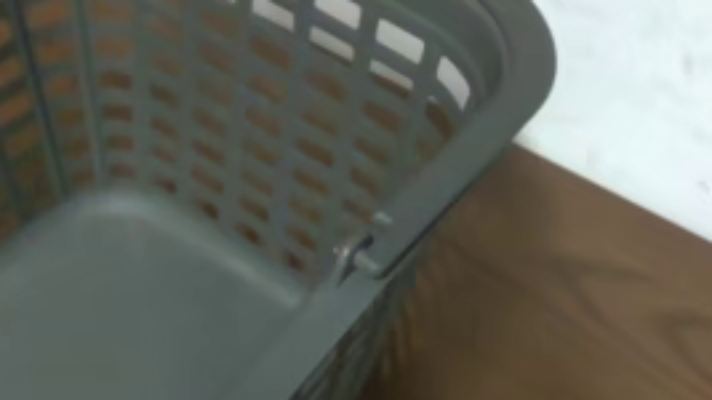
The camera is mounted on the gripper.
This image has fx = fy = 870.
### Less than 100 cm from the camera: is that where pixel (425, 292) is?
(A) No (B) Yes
(B)

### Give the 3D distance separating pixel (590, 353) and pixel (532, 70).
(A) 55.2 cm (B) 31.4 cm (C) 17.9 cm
(B)

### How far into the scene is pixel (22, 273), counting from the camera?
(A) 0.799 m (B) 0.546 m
(B)

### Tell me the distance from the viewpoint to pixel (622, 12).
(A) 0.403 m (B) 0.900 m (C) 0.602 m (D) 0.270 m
(C)

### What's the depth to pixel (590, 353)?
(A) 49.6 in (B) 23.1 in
(B)

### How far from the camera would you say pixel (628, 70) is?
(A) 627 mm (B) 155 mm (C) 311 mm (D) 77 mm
(A)

